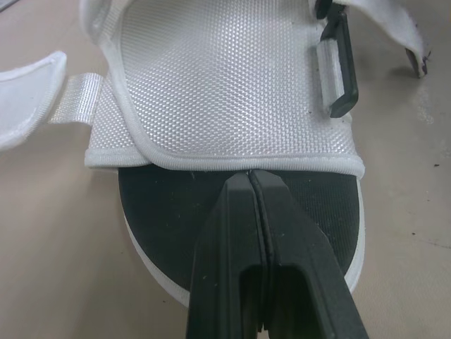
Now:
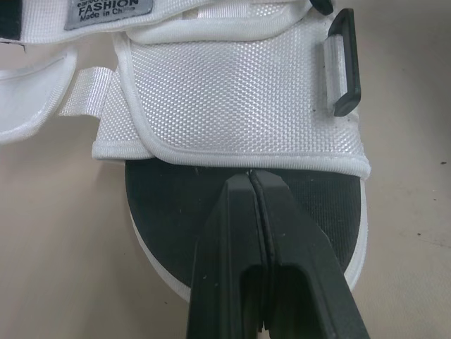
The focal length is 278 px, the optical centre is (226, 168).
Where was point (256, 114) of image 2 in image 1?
[253, 117]
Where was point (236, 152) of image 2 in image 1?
[235, 156]
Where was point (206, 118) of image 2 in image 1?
[204, 122]
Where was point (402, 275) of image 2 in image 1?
[399, 274]
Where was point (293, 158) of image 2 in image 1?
[292, 162]
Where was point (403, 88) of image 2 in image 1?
[396, 94]
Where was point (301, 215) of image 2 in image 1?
on the gripper
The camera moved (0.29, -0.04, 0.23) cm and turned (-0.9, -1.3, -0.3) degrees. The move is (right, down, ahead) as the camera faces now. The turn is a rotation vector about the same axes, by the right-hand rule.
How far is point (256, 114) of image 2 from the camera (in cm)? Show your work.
In image 1: (253, 117)
Lens distortion: small
Corrected for the turn = (253, 117) rotated by (0.9, 1.3, 0.3) degrees = (260, 112)
Disparity in x = 260 − 256 = 4 px, too small to triangulate
Depth by eye ≈ 10.7 cm
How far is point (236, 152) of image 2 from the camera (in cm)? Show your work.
In image 1: (235, 156)
Lens distortion: small
Corrected for the turn = (235, 156) rotated by (0.9, 1.3, 0.3) degrees = (241, 152)
Disparity in x = 241 − 236 = 5 px, too small to triangulate
Depth by eye ≈ 10.4 cm
